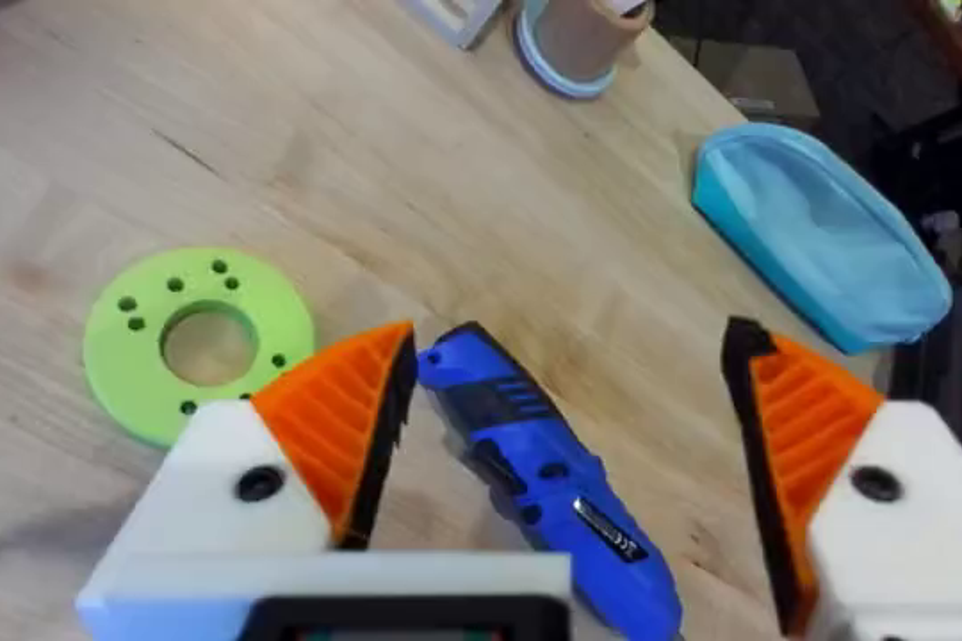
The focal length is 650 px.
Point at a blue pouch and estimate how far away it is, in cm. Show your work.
Position in the image: (820, 232)
Edges: (771, 282), (868, 185)
Size in the image = √((868 − 771)² + (282 − 185)²) = 137 px
True size ≈ 9.8 cm
Depth = focal length × true size / size in the image = 650 × 9.8 / 137 = 46.5 cm
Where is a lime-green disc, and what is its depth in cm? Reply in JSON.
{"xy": [198, 278], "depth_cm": 28.0}
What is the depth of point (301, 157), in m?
0.338
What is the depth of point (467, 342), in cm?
32.4
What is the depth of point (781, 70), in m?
1.955
